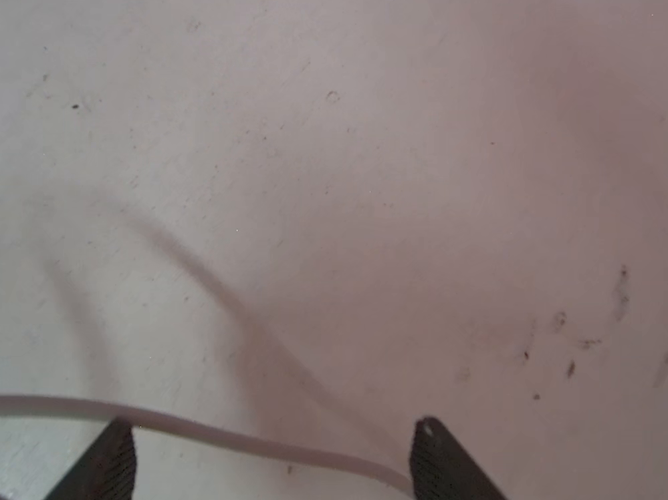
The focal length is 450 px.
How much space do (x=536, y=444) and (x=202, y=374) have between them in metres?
0.109

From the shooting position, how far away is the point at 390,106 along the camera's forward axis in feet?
0.488

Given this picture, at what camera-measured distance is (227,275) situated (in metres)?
0.136

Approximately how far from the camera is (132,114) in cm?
12.8

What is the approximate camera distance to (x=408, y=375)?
0.151m

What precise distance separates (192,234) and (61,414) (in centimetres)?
6.0

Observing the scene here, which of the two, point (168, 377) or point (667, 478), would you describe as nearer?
point (168, 377)

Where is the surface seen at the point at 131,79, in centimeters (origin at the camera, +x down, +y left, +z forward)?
(-4.9, 6.3, 12.7)

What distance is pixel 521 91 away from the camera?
161 millimetres

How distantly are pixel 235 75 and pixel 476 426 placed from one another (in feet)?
0.424

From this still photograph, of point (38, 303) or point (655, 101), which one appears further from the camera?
point (655, 101)

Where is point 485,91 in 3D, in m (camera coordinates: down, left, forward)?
(-0.052, -0.051, 0.157)

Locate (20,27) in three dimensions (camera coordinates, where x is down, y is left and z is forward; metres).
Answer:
(-0.063, 0.095, 0.119)

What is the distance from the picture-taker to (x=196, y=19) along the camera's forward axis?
0.433 feet

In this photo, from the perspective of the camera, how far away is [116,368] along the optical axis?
12.9 centimetres

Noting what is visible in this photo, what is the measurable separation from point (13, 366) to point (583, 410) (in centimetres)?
17.7

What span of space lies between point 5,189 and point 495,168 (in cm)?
15.5

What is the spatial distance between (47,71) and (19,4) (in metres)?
0.022

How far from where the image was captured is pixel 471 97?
156 millimetres

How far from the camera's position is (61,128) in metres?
0.123

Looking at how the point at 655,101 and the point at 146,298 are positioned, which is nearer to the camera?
the point at 146,298
